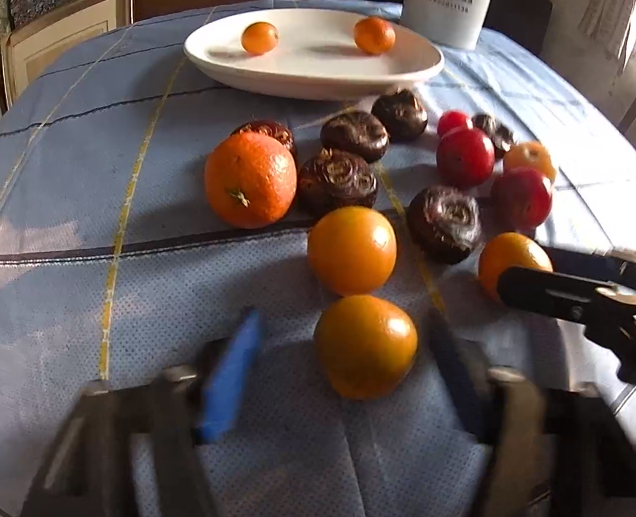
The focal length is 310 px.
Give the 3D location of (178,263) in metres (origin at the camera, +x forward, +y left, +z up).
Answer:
(0.143, 0.069, -0.003)

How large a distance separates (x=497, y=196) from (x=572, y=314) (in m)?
0.094

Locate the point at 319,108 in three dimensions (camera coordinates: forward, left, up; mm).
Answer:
(222, 0, 116)

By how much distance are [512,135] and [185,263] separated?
25.4cm

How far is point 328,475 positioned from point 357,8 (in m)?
0.665

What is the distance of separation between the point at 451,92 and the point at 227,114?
0.227m

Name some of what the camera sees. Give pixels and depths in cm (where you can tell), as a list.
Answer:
- blue checked tablecloth (71, 187)
- small orange fruit (366, 346): 9.3 cm

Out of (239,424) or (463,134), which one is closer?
(239,424)

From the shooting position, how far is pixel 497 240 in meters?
0.129

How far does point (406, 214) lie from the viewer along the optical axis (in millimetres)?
156

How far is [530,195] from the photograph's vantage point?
14.5 centimetres

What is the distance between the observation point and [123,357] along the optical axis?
0.114m

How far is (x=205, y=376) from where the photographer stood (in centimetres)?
8.0

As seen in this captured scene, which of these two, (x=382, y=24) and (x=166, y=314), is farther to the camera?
(x=382, y=24)

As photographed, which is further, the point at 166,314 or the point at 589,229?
the point at 589,229

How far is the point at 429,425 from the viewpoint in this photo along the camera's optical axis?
0.353ft

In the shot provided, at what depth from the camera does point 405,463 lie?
9.9cm

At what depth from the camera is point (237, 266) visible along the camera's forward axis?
144 mm
